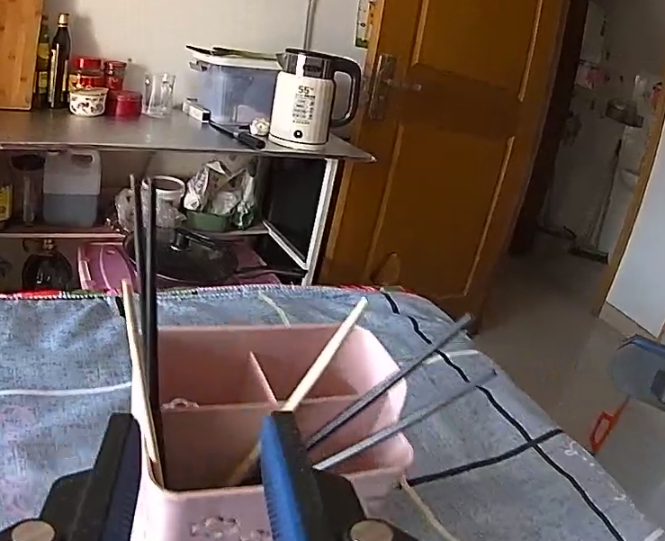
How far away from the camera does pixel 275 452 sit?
0.348ft

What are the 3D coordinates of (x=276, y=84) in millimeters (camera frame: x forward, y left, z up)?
(1302, 122, 455)

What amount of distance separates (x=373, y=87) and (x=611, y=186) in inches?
123.09

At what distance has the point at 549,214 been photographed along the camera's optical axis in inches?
140.50

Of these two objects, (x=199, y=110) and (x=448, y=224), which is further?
(x=448, y=224)

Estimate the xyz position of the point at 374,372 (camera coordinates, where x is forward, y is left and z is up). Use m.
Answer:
(0.332, -0.027, -0.061)

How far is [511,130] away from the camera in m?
1.805

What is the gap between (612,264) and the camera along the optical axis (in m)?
2.816

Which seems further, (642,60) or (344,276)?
(642,60)

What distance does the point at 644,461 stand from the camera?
997 millimetres

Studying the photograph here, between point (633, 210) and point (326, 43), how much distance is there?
76.44 inches

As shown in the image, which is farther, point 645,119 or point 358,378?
point 645,119

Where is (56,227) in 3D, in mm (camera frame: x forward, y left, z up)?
(1374, 746, 123)

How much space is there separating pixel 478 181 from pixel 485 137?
0.154 metres

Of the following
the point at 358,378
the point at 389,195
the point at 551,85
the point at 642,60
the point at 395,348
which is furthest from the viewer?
the point at 642,60

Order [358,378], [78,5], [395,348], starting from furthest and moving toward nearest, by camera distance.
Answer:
1. [78,5]
2. [395,348]
3. [358,378]

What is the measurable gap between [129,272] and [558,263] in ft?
9.797

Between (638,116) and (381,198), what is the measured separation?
10.057 feet

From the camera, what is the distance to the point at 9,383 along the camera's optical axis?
1.292 feet

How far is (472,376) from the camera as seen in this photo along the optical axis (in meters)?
0.593

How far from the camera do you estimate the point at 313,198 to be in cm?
149.8

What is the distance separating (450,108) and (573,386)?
48.75 inches

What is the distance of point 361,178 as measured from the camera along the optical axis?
1.575 metres
